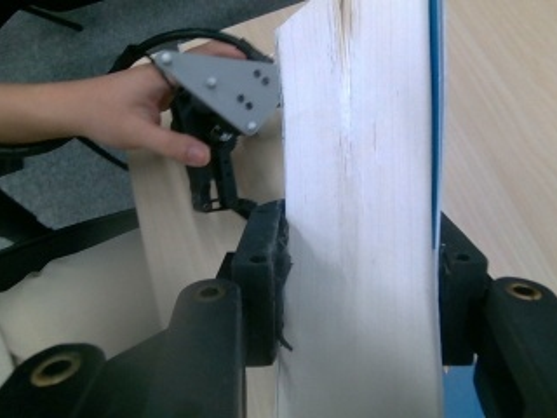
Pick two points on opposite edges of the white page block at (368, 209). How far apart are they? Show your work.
Physical size ≈ 3.3 cm
Edge pixels: (286, 209), (430, 209)
Apparent size = 430 - 286 = 144 px
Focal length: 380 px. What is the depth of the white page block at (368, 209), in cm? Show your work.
Distance = focal length · physical size / apparent size = 380 · 3.3 / 144 = 8.7 cm
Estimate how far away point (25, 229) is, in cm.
51.7
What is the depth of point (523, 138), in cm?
34.9
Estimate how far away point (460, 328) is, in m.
0.079
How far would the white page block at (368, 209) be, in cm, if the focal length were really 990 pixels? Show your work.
Distance = focal length · physical size / apparent size = 990 · 3.3 / 144 = 22.7 cm
